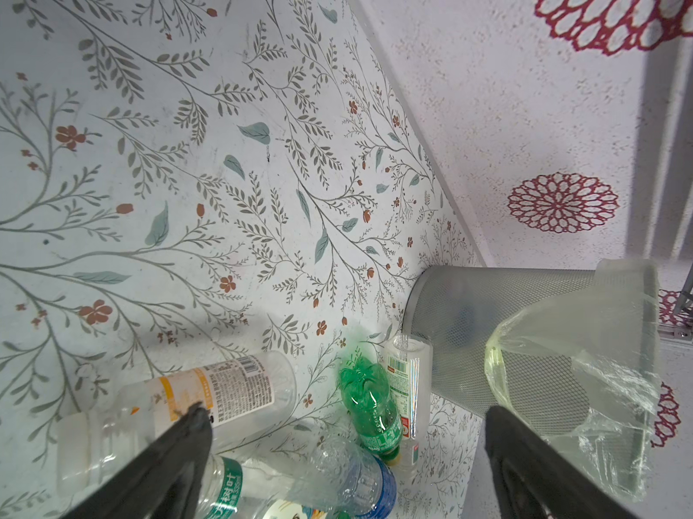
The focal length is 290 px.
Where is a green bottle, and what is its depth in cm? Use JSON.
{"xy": [363, 381], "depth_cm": 34.6}
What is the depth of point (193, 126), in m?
0.233
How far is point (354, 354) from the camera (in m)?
0.394
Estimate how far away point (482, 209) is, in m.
0.639
